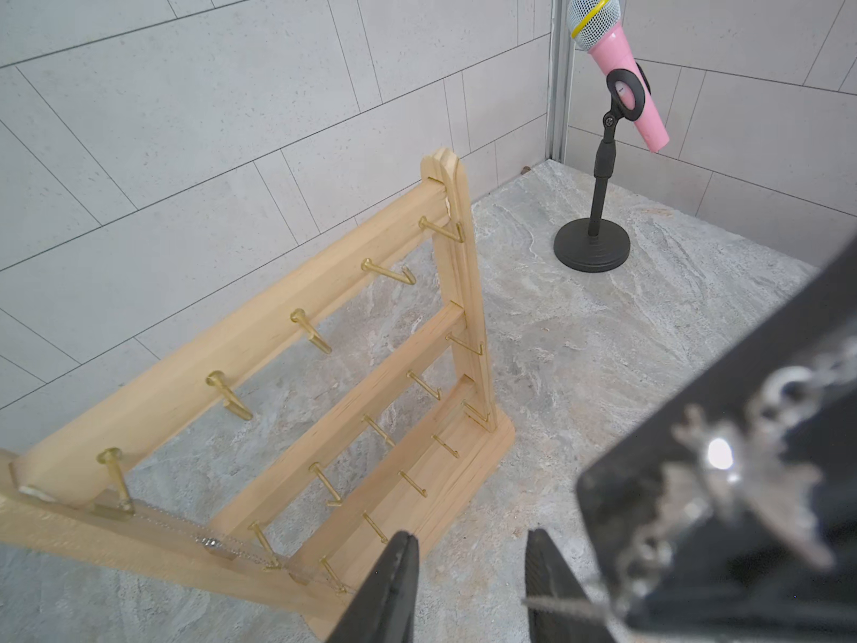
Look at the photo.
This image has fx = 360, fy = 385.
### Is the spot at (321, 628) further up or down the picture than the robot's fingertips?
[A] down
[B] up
A

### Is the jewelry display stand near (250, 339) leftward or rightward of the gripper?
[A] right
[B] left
B

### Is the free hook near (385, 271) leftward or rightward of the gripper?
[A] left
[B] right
A

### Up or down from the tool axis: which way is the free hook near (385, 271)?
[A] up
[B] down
A

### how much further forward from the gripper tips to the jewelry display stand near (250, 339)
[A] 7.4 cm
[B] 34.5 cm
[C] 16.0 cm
A

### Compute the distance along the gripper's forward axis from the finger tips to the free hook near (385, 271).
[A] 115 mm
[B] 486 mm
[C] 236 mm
A

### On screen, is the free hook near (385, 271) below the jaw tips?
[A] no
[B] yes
A

